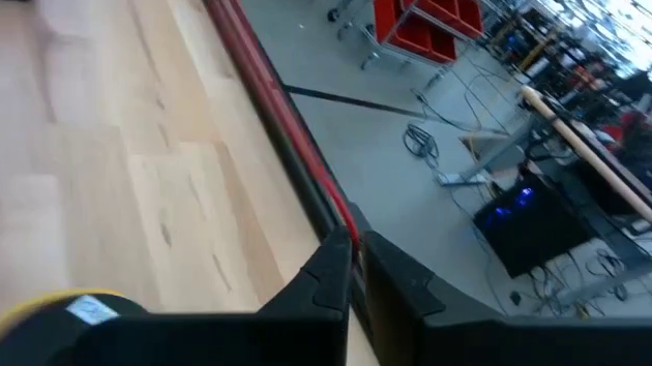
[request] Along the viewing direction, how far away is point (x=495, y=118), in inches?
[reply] 160.1
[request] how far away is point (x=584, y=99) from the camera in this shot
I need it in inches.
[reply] 83.0
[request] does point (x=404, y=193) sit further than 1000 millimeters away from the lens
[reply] Yes
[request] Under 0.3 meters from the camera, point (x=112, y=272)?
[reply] Yes
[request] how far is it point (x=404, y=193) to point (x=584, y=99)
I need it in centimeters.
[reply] 133.4
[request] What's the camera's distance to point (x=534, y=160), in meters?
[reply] 2.093
